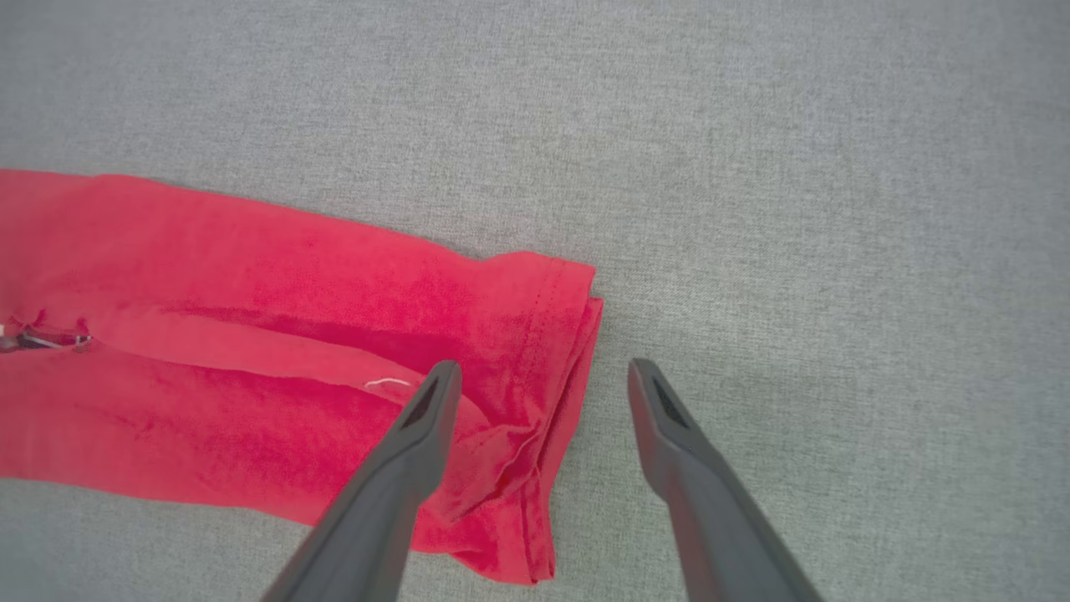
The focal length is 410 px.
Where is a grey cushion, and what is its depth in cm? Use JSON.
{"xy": [792, 157], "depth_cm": 17.4}
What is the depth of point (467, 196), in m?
0.185
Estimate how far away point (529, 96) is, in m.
0.194
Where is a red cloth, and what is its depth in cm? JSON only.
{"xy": [272, 316], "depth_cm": 17.2}
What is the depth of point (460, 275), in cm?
16.3
